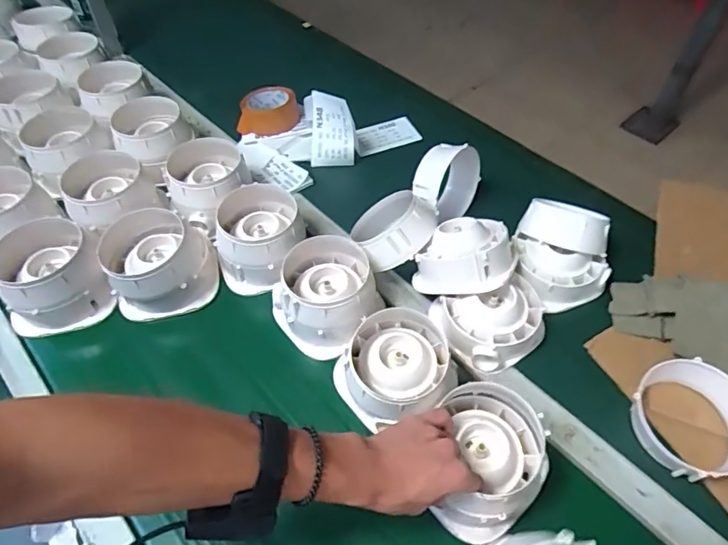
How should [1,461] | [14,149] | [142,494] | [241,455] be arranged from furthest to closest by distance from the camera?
[14,149] > [241,455] > [142,494] > [1,461]

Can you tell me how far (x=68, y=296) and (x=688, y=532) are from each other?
0.780 metres

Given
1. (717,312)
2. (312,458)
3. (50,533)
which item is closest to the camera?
(312,458)

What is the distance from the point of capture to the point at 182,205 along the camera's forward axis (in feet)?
2.556

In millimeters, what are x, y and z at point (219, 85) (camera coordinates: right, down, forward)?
(-325, -425, 1135)

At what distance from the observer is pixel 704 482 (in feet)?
1.914

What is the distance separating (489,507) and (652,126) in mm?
2001

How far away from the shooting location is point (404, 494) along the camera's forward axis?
45.5cm

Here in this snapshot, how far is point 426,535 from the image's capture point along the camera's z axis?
54.1 centimetres

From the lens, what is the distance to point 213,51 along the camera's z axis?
1172 millimetres

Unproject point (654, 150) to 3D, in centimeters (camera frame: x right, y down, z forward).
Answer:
(121.7, -51.3, 205.2)

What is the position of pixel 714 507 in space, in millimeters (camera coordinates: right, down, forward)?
(395, 264, 573)

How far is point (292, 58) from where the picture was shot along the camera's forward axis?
1.215 metres

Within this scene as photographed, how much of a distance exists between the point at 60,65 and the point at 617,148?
2026 millimetres

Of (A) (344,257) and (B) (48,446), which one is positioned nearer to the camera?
(B) (48,446)

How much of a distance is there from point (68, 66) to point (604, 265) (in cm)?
97.0

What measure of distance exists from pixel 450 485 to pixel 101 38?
107.4cm

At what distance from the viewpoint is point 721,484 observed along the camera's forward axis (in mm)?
578

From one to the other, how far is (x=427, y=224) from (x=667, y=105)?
179.2cm

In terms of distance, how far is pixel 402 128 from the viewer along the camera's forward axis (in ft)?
3.224

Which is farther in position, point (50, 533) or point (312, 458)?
point (50, 533)

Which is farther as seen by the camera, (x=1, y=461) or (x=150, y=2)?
(x=150, y=2)

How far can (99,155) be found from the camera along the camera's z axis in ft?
2.568
